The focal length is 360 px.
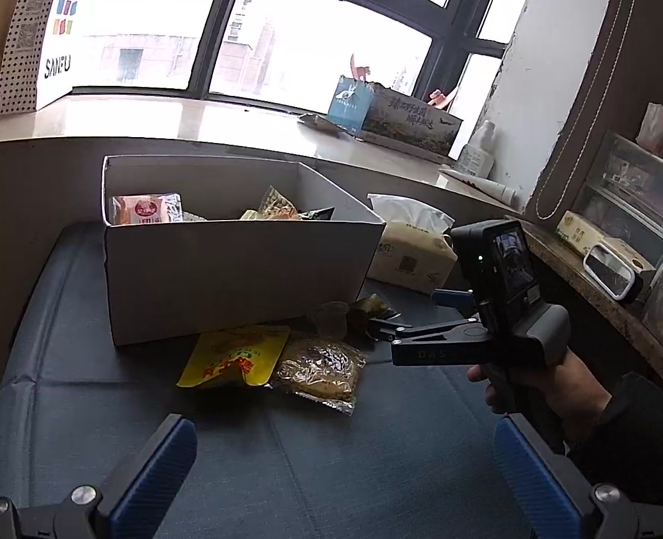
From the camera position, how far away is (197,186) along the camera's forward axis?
0.459 meters

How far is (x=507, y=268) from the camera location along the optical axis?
25.4 cm

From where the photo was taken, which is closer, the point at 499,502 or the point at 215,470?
the point at 215,470

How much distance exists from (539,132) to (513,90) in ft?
0.538

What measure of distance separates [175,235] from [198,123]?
0.408 meters

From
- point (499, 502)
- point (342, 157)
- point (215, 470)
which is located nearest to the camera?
point (215, 470)

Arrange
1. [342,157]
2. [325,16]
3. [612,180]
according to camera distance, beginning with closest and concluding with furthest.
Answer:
1. [342,157]
2. [612,180]
3. [325,16]

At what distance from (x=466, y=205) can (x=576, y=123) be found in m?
0.383

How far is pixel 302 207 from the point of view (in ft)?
1.766

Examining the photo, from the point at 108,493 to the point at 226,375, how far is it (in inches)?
8.23

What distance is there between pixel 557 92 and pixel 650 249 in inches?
17.93

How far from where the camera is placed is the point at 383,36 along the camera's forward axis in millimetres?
1001

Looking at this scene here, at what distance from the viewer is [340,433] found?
0.942 ft

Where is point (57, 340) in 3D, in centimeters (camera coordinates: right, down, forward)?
(-26.1, 5.8, 26.7)

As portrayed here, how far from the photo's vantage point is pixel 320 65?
100.4cm

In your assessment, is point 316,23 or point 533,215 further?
point 316,23

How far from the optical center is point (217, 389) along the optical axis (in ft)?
0.949

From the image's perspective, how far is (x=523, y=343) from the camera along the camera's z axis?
0.232 metres

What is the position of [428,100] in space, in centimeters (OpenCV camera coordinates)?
(32.5, -59.5, 112.9)

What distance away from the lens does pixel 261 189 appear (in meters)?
0.516

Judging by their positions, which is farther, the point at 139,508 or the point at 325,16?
the point at 325,16

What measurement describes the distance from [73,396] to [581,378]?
1.358 ft

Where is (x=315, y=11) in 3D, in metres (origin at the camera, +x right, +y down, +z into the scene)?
(-0.057, -0.786, 0.892)
